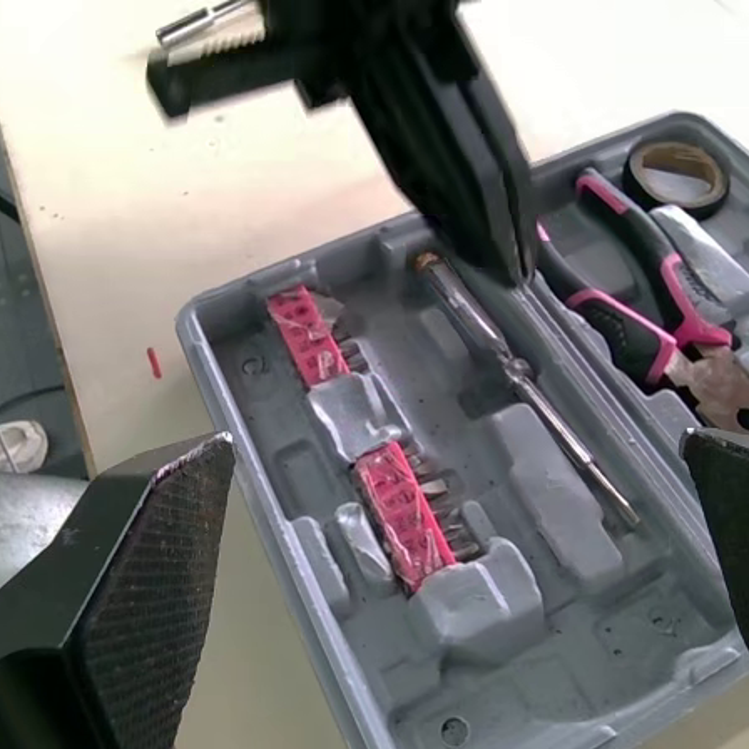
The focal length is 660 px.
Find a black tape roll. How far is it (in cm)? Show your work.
Location: (652, 159)
Edge pixels: (626, 167), (727, 188)
Apparent size = √((727 - 626)² + (188 - 167)²) = 103 px
Real size ≈ 4.3 cm
Depth = focal length × real size / apparent size = 660 × 4.3 / 103 = 27.6 cm
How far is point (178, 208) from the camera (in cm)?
30.7
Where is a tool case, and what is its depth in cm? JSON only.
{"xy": [492, 684], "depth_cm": 18.8}
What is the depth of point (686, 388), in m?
0.226
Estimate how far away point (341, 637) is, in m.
0.192
